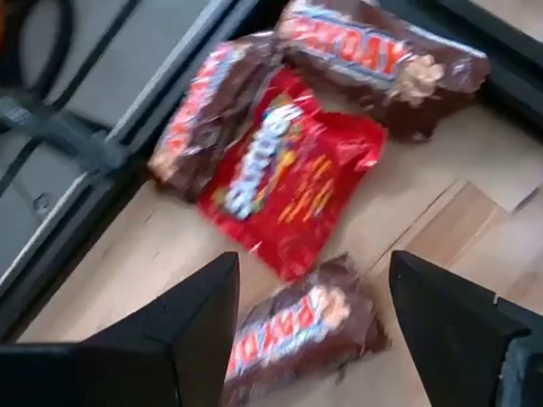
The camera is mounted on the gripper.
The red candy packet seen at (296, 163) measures 6cm across.
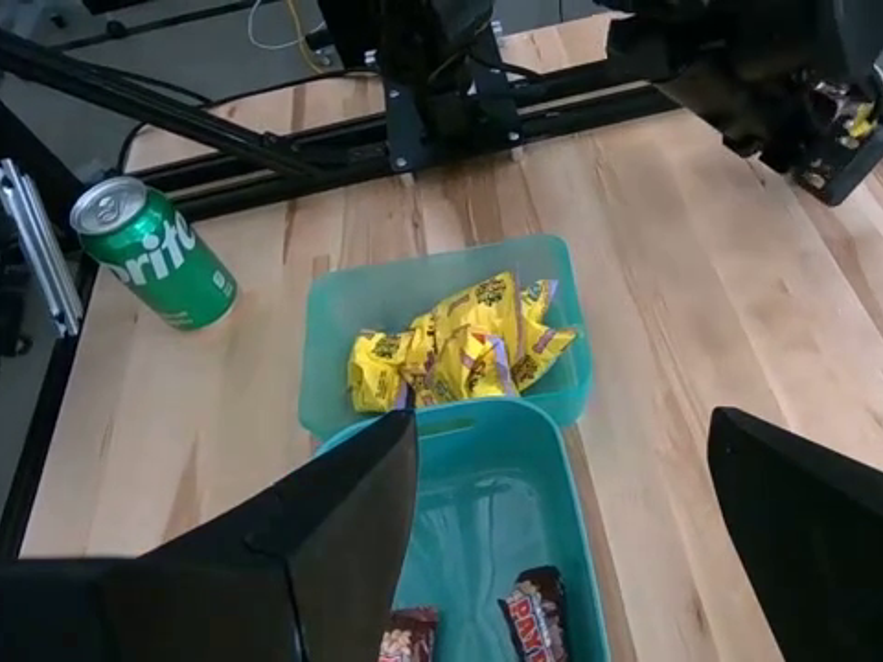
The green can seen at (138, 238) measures 6cm across.
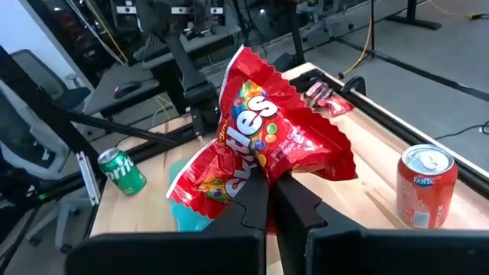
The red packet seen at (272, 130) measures 3cm across.
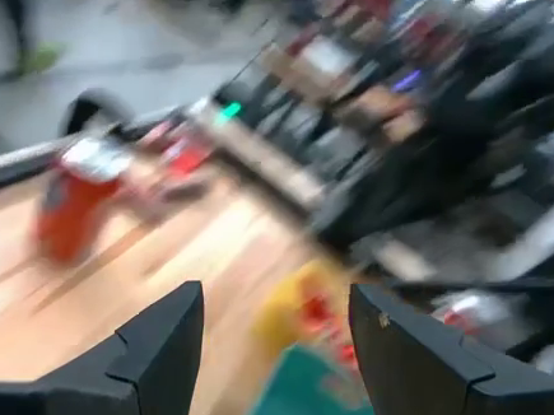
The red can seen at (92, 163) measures 5cm across.
